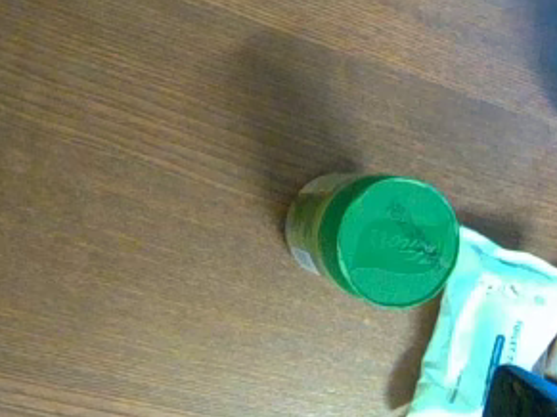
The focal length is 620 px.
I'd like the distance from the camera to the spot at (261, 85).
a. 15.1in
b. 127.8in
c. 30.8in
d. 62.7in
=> a
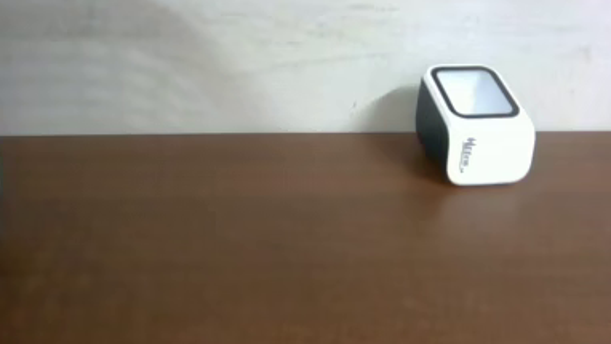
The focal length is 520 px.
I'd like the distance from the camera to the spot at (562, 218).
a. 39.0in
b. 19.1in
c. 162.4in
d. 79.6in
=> b
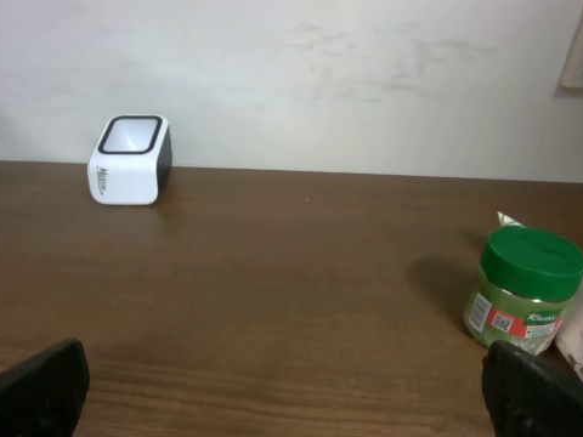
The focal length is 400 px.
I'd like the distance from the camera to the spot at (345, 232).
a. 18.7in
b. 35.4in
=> a
